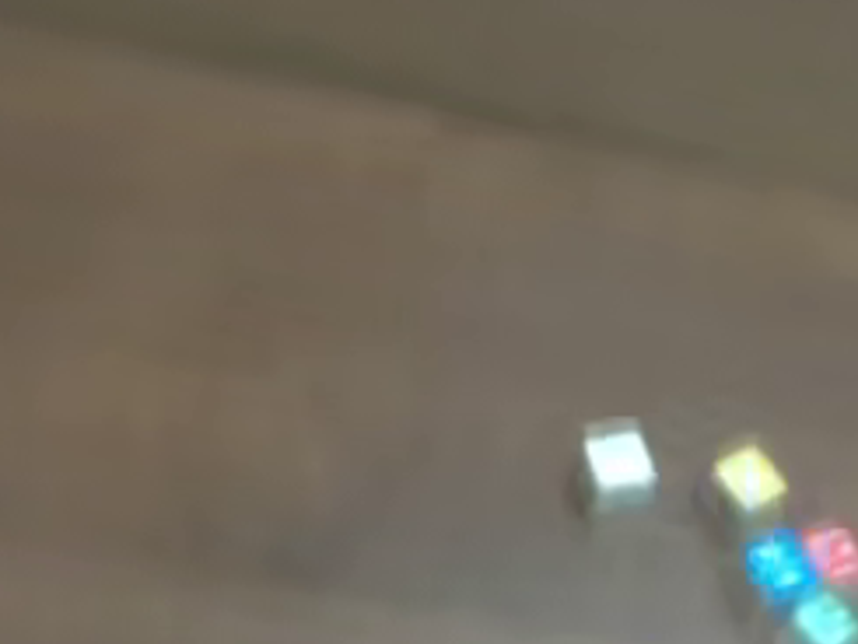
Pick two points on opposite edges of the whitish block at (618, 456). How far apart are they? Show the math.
Actual span ≈ 4.5 cm
Opposite edges: (618, 421), (618, 509)
Apparent span = 509 - 421 = 88 px
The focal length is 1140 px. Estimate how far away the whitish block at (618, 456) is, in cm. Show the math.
Depth = focal length · actual span / apparent span = 1140 · 4.5 / 88 = 58.3 cm
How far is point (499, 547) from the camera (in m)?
0.572
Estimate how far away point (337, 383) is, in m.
0.614
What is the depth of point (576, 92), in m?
0.756
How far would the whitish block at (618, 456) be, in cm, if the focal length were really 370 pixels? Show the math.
Depth = focal length · actual span / apparent span = 370 · 4.5 / 88 = 18.9 cm
